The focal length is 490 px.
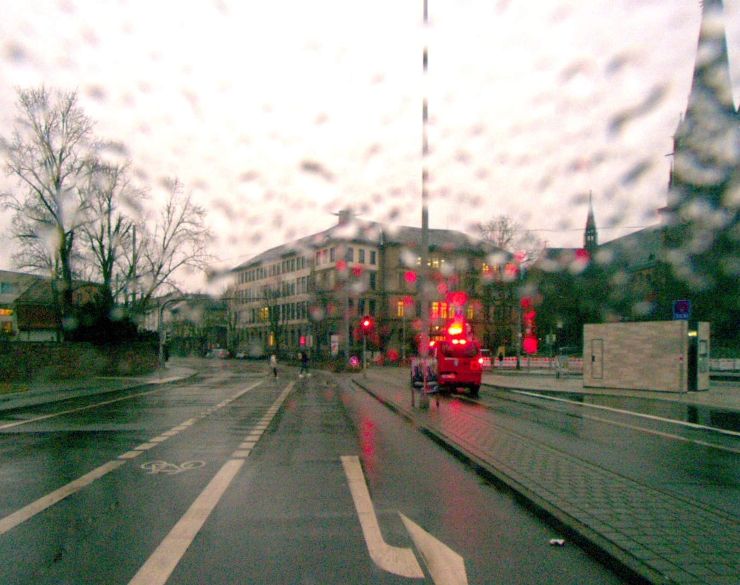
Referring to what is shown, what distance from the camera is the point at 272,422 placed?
37.5 ft

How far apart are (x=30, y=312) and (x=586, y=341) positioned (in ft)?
206

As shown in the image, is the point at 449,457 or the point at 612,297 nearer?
the point at 449,457

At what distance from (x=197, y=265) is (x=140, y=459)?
31.3 meters

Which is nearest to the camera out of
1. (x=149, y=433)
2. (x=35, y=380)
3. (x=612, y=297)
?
(x=149, y=433)

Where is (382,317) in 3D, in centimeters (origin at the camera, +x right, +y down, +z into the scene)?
(150, 403, 7656)

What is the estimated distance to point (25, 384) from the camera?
22393mm

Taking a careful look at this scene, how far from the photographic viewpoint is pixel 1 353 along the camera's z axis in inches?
947

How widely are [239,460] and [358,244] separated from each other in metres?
74.7

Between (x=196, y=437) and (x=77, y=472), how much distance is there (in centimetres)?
300

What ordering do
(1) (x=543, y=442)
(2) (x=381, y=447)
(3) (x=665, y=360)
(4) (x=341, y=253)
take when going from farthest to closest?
(4) (x=341, y=253) > (3) (x=665, y=360) > (1) (x=543, y=442) > (2) (x=381, y=447)

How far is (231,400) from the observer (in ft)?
55.2

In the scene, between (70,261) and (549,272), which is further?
(549,272)

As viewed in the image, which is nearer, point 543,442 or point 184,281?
point 543,442

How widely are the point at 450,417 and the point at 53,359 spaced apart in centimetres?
2623

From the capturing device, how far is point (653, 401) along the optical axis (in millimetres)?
17054

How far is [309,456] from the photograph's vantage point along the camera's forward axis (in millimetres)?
7564

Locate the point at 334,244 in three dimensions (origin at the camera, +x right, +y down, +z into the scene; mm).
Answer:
(-6381, -7486, 80542)

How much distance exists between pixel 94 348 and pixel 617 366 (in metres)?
29.6

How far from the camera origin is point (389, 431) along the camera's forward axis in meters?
10.00

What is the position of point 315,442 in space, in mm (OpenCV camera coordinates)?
(-1049, 2803, 8783)

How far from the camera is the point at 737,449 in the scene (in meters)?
8.97

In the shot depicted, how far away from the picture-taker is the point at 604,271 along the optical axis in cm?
7169
